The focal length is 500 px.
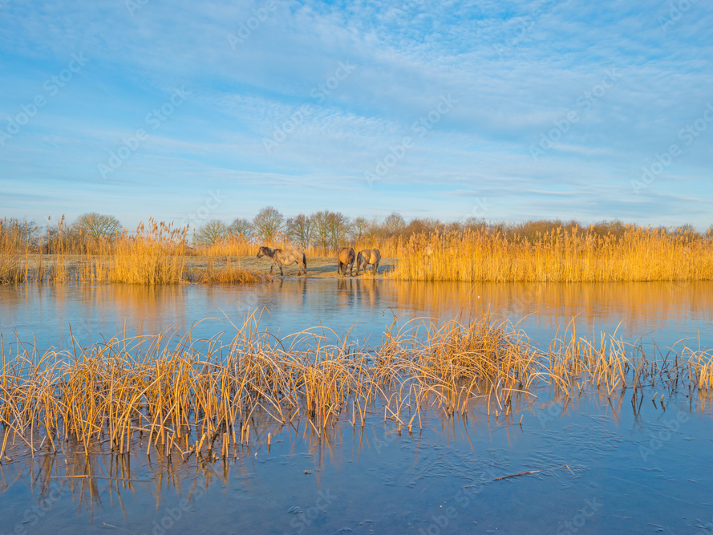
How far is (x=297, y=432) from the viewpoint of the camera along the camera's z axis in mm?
3352

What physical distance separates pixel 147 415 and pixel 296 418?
107 cm

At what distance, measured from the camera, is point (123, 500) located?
8.08 feet

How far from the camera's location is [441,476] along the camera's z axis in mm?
2706

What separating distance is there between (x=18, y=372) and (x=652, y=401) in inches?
195

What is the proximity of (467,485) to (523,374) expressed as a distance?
2267 mm

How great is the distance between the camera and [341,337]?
6.08 m

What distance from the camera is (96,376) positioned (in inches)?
140

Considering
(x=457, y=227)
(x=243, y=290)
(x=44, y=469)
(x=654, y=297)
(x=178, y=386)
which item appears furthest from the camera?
(x=457, y=227)

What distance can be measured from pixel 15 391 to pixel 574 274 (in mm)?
15568

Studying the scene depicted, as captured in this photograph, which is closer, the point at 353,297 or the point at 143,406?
the point at 143,406

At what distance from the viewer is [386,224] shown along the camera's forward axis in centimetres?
4341

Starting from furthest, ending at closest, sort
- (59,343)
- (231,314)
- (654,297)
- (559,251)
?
(559,251) → (654,297) → (231,314) → (59,343)

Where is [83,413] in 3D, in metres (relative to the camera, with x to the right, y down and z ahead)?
(-1.83, 0.98, 3.34)

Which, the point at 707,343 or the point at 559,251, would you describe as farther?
the point at 559,251

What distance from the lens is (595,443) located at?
312cm

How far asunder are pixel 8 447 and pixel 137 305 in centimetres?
644

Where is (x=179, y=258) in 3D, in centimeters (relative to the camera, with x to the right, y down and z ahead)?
(-529, -26, 1494)

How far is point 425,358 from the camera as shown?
4673mm

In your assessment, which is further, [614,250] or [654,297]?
[614,250]

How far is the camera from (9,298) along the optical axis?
31.7 ft

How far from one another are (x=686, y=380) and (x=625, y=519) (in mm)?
2873

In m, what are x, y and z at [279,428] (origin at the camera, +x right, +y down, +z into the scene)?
(-0.53, 1.11, 3.44)
